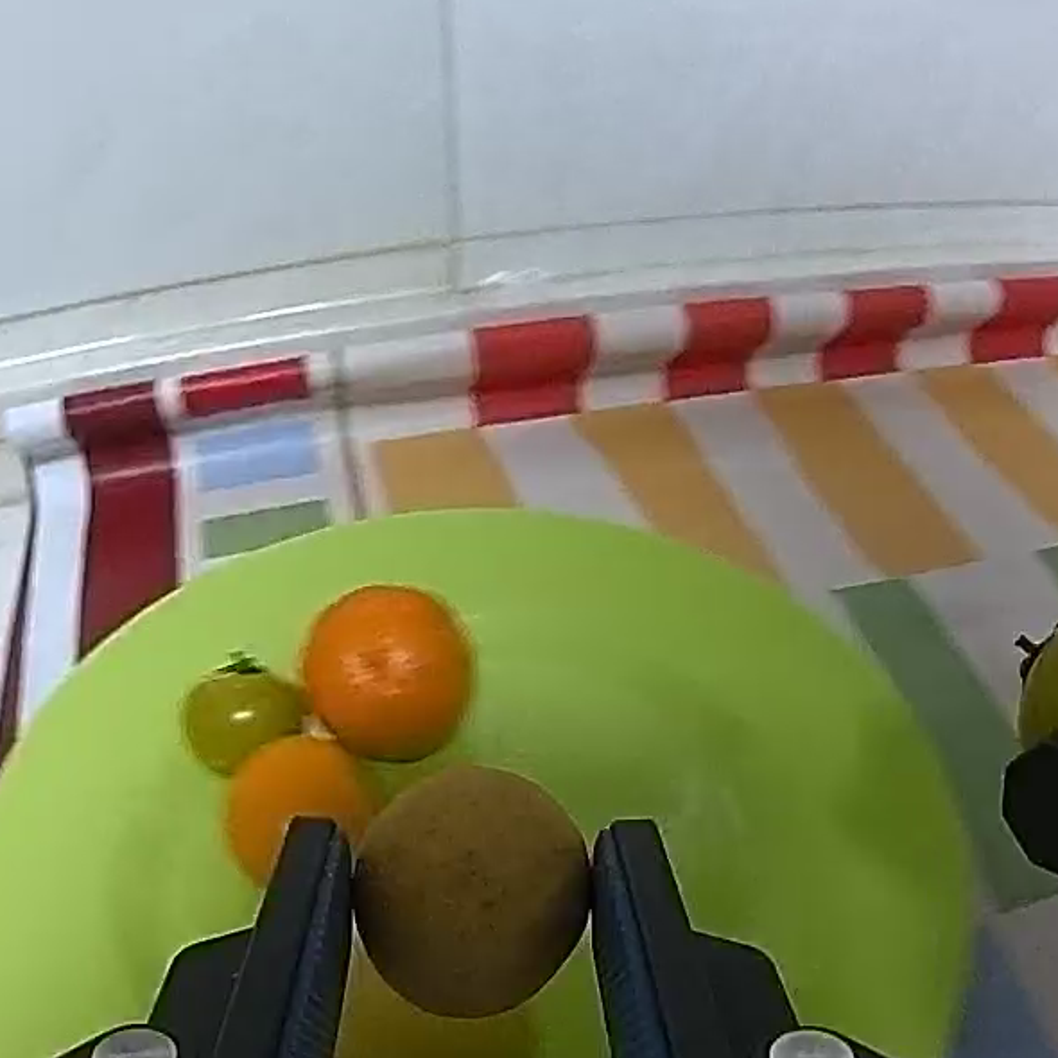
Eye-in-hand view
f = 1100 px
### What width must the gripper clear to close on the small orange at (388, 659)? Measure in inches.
1.5 inches

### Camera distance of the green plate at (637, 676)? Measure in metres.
0.281 metres

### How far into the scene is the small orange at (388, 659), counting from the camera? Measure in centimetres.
24.9 centimetres

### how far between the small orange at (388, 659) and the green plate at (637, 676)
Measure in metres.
0.070 metres

